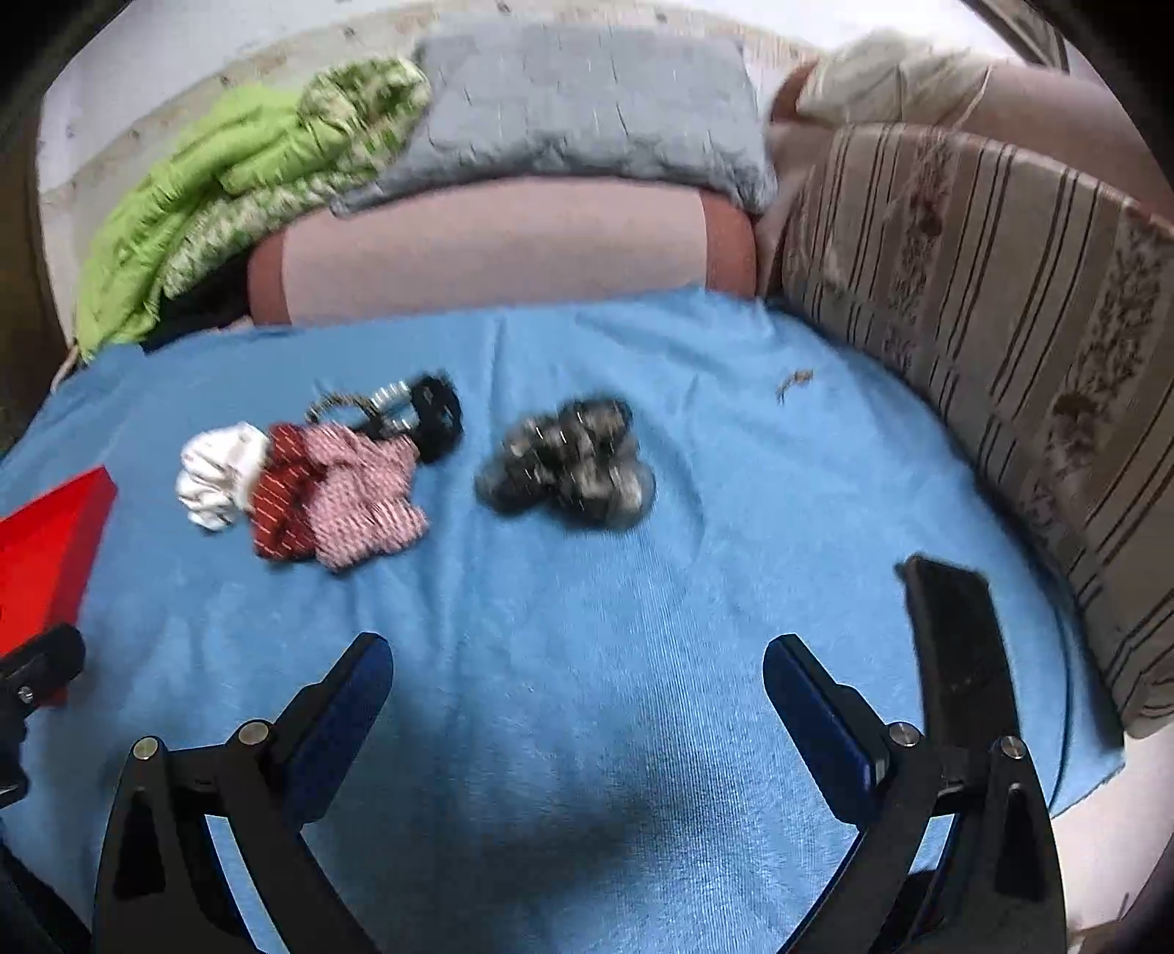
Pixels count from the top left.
Looking at the grey-brown scrunchie, how wide is it? Answer in metres. Number only.

0.097

Can you tell how far the grey-brown scrunchie is from the camera? Answer in metres. Number only.

0.248

